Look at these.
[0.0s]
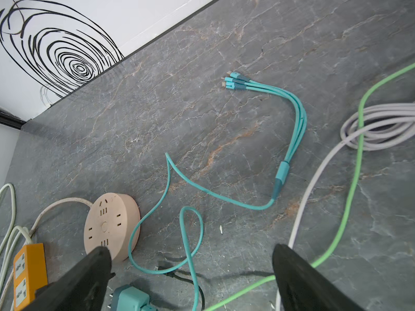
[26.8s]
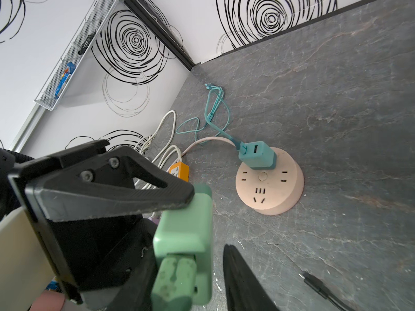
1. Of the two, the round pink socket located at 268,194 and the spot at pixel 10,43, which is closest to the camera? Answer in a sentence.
The round pink socket located at 268,194 is closest.
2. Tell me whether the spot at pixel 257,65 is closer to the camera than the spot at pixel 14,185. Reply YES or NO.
NO
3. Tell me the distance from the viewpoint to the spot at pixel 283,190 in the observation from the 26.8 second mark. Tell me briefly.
Depth: 10.2 inches.
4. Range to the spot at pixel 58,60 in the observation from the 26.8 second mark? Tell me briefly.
Roughly 21.7 inches from the viewpoint.
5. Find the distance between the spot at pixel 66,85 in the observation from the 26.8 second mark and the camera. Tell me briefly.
Looks like 20.3 inches.
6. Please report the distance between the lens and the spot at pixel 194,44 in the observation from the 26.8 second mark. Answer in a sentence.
It's about 29.2 inches away.
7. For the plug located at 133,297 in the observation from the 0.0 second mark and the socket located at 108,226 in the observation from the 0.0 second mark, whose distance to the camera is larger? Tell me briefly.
Looks like the socket.
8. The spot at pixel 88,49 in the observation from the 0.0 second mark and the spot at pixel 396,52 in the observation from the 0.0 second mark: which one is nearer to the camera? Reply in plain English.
The spot at pixel 396,52 in the observation from the 0.0 second mark.
